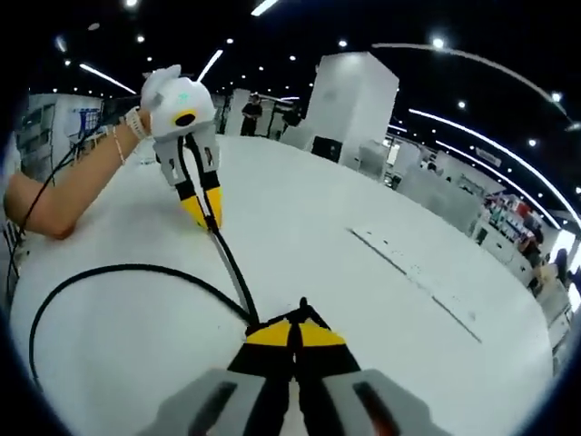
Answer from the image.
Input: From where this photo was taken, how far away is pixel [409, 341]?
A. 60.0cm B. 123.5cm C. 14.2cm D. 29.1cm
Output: C.
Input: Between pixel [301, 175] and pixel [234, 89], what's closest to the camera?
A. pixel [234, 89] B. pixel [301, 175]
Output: B.
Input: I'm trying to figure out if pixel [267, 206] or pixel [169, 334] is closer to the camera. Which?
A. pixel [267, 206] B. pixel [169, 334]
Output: B.
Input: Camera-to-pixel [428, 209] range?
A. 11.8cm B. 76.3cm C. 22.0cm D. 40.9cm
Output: B.
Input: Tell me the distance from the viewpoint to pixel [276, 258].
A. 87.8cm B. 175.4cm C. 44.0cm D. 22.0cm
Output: D.
